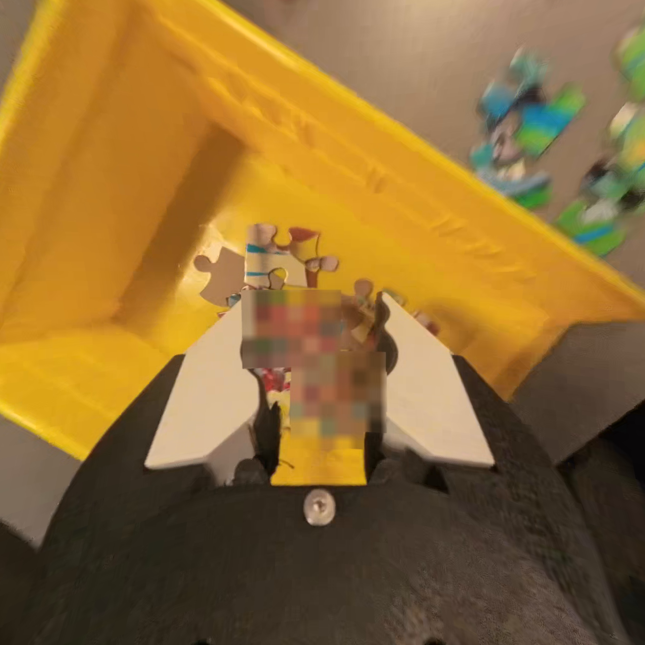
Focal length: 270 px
The point at (170, 270) and the yellow bin at (104, 174) sit about 77 mm from each other.
The point at (355, 222) and the point at (2, 257) sit about 207 mm from each other.
The point at (204, 612) and the point at (140, 256) sit about 241 mm from each other.
The point at (538, 351) and the point at (430, 370) sit about 133 mm from each other.
In camera coordinates, the yellow bin at (104, 174) has a depth of 158 mm.
